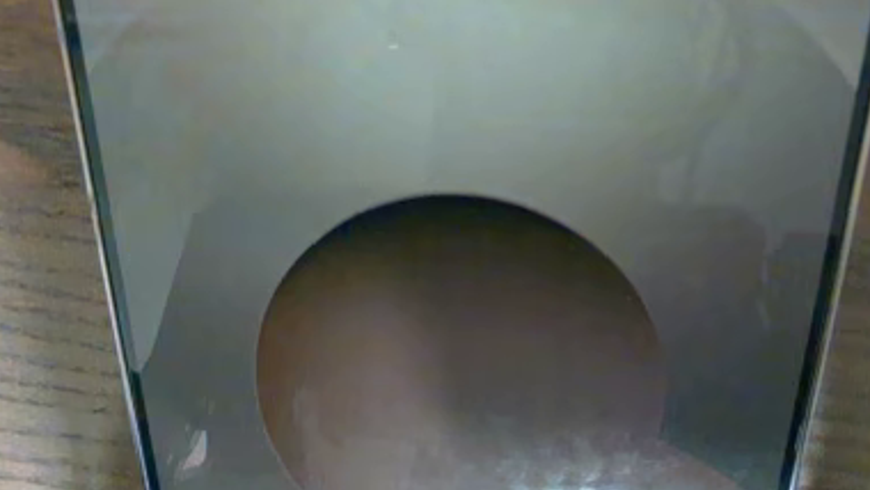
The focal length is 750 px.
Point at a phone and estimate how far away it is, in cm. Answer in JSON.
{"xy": [472, 138], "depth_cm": 8.1}
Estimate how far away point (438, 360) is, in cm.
9.2
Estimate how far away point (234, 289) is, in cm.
8.9
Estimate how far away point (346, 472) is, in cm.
9.8
